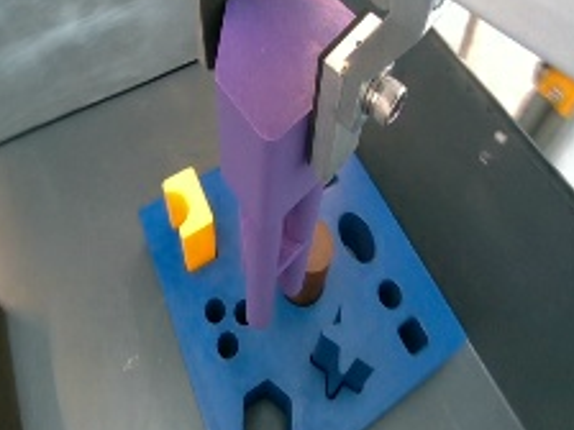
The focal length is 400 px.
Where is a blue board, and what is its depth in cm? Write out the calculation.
Pixel: (380, 326)
Edge pixels: (182, 355), (429, 276)
Span in the image = √((429 - 182)² + (355 - 276)²) = 259 px
Physical span ≈ 23.5 cm
Depth = focal length × physical span / span in the image = 400 × 23.5 / 259 = 36.3 cm
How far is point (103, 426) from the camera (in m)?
0.360
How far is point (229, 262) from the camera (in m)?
0.381
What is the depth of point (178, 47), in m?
0.556
